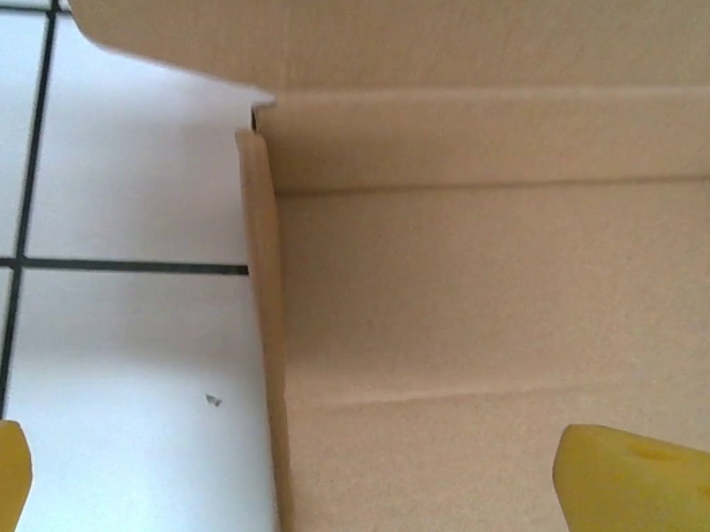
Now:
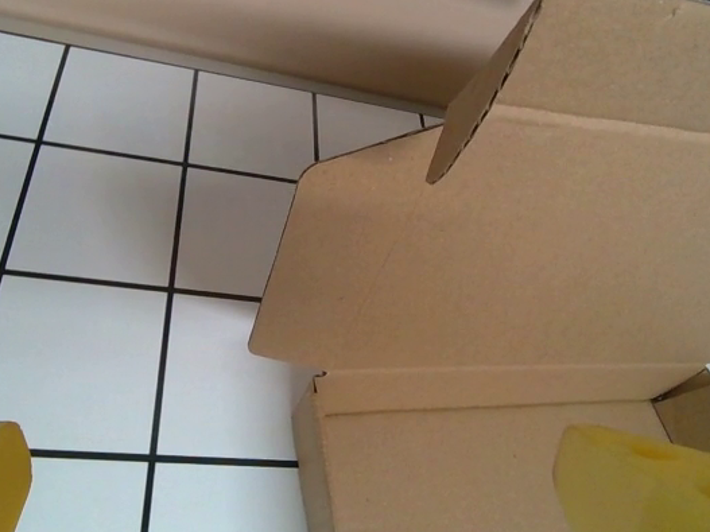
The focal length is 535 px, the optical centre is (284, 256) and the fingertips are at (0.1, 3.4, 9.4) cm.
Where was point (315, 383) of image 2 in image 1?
[257, 118]
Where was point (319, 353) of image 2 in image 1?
[251, 49]
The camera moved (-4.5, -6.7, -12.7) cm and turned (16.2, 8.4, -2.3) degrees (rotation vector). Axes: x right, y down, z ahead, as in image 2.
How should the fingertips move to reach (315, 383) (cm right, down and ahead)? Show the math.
Same point in image 1: (257, 118)
Lens distortion: small
Without the rotation = (257, 118) rotated by (-16.2, -8.4, 2.3) degrees = (181, 269)
Parallax in x = 181 - 315 = -134 px
Pixels from centre = 181 - 284 = -103 px
Depth = (focal length * move right - pixels from centre * move ahead) / parallax = (535 * (-4.5) - (-103) * (-12.7)) / (-134) = (-2407.5 - 1308.1) / (-134) = -3715.6 / (-134) = 27.7 cm
Right of the camera = (x - centre x) * depth / focal length = (315 - 284) * 27.7 / 535 = 1.6 cm
Down from the camera = (y - centre y) * depth / focal length = (383 - 256) * 27.7 / 535 = 6.6 cm
Offset = (right, down, depth) - fingertips = (1.6, 6.6, 27.7) - (0.1, 3.4, 9.4) = (1.5, 3.2, 18.3) cm
Would the fingertips close on that exact spot? no
